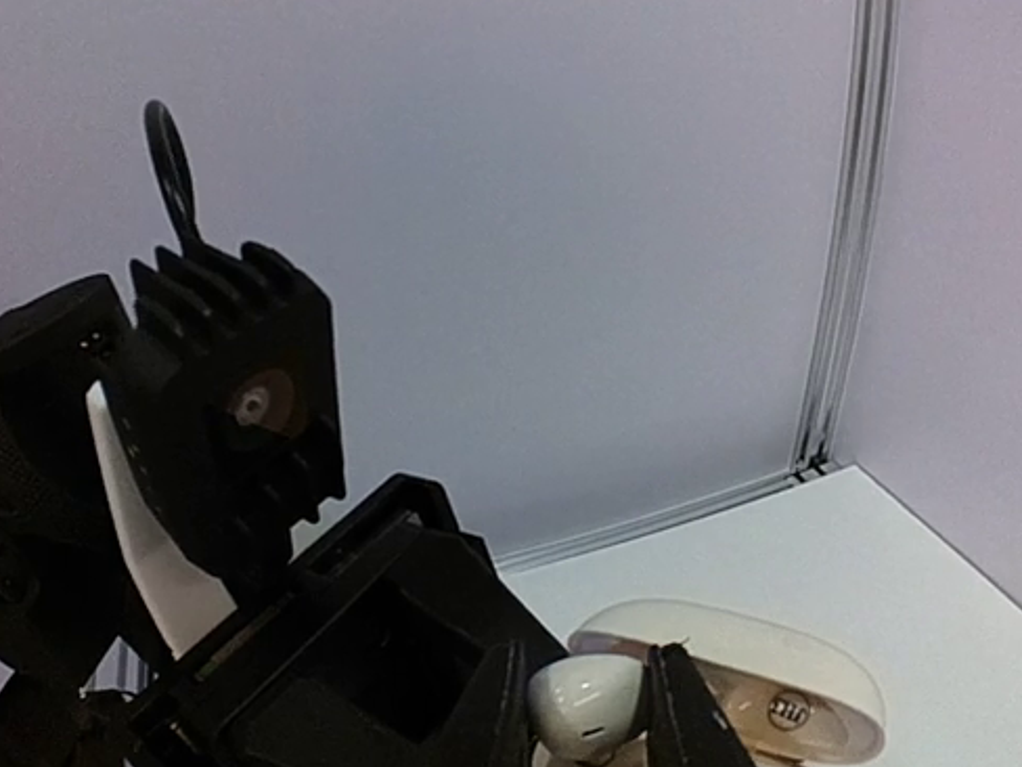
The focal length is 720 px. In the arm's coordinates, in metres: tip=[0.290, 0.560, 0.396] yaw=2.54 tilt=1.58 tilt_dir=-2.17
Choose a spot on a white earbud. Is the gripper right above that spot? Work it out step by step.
White earbud: pixel (585, 700)
Going straight down, the gripper lands at: (585, 674)
Gap right in the picture ≈ 0.000 m
Gap up in the picture ≈ -0.005 m
Picture right, in the arm's axes = (cos(yaw), sin(yaw)) = (cos(2.54), sin(2.54)) = (-0.824, 0.566)
Picture up, in the arm's axes = (-sin(yaw), cos(yaw)) = (-0.566, -0.824)
Move = gap right × picture right + gap up × picture up = 0.000 × (-0.824, 0.566) + (-0.005) × (-0.566, -0.824) = (0.003, 0.004) m
New position = tip + move = (0.290, 0.560) + (0.003, 0.004) = (0.293, 0.564) m
Length of the move = √(0.003² + 0.004²) = 0.005 m
Lined up (within 0.02 m)? 0.005 < 0.02, so yes
